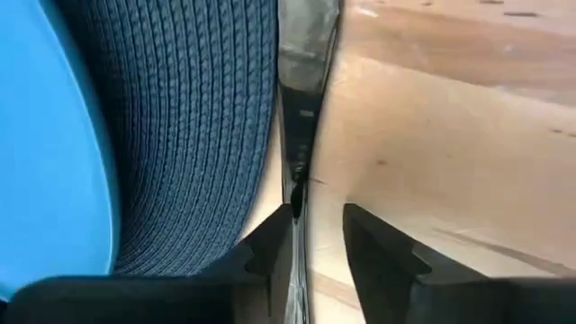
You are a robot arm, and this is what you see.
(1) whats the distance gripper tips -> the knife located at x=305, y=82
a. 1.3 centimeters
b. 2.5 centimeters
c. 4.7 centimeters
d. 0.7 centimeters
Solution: c
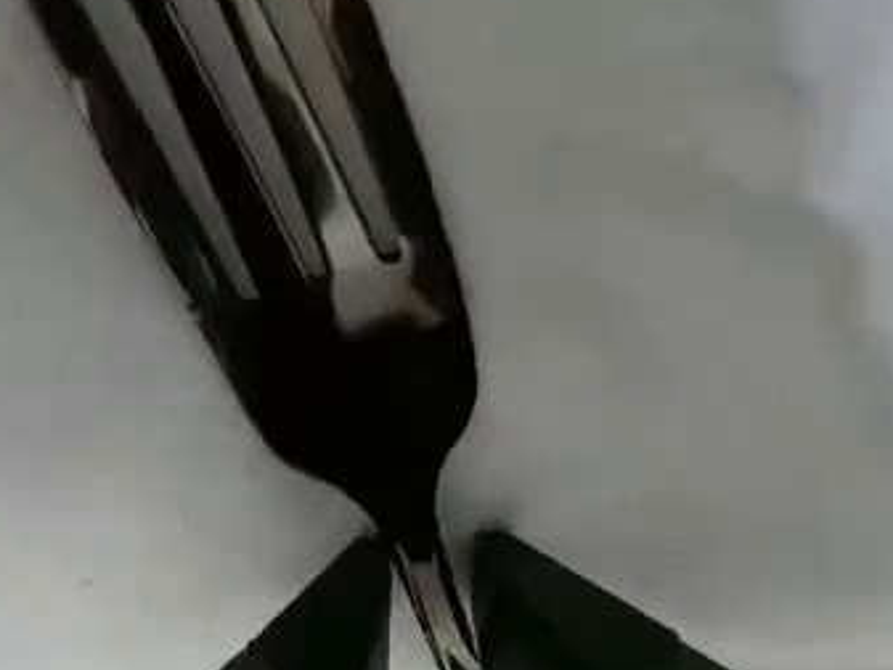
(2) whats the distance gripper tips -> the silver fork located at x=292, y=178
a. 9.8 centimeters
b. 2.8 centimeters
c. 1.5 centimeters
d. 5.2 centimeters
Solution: d
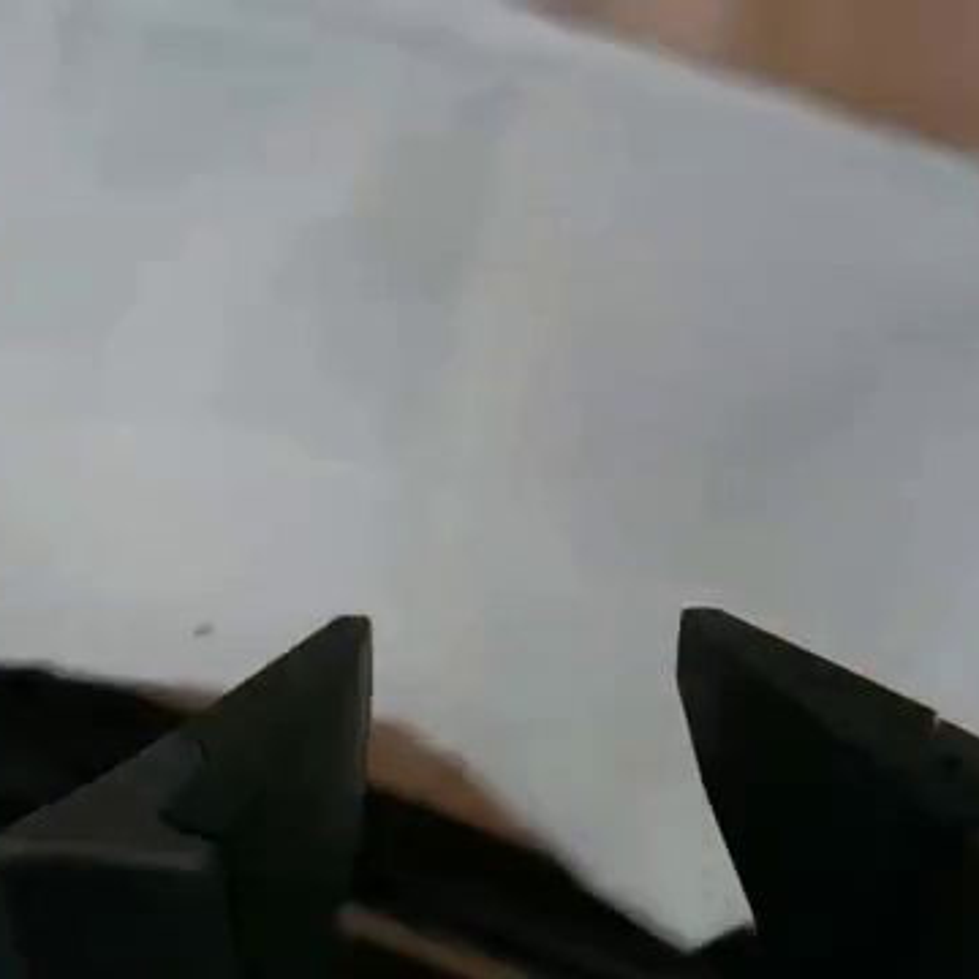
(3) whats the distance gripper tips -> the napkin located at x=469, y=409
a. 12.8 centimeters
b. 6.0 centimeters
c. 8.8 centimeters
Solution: b
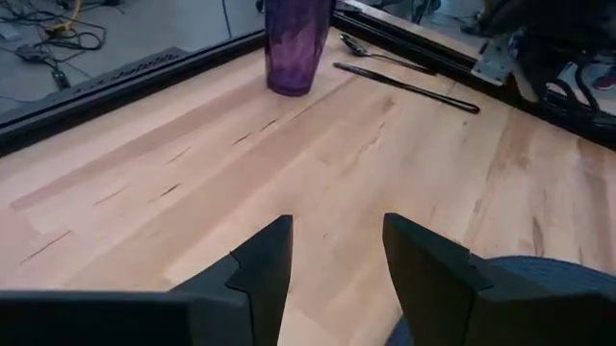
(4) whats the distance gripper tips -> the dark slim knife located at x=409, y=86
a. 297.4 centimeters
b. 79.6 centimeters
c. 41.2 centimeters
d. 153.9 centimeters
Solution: c
